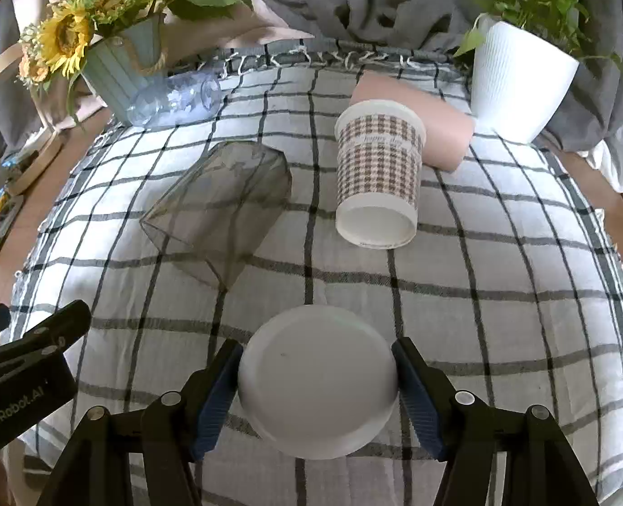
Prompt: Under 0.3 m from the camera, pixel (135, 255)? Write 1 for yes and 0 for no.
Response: 1

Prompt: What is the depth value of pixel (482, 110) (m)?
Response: approx. 0.284 m

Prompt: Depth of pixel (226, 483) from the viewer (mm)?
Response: approx. 110 mm

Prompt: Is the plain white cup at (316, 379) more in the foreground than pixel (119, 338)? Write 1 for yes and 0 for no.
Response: 1

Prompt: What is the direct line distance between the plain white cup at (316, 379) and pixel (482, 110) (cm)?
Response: approx. 38.1 cm

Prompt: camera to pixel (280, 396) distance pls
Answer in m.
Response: approx. 0.084 m

